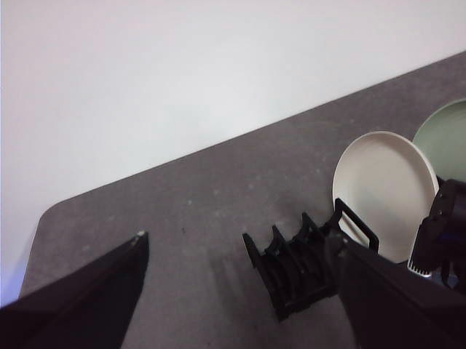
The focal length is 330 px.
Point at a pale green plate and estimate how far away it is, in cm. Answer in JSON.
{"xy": [448, 134], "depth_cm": 54.2}
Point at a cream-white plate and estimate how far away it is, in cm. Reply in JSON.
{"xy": [382, 189], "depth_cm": 51.4}
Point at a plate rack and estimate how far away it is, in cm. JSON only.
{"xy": [295, 265], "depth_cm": 53.2}
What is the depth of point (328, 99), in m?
0.931
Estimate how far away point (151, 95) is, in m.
0.795
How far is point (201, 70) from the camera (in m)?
0.793
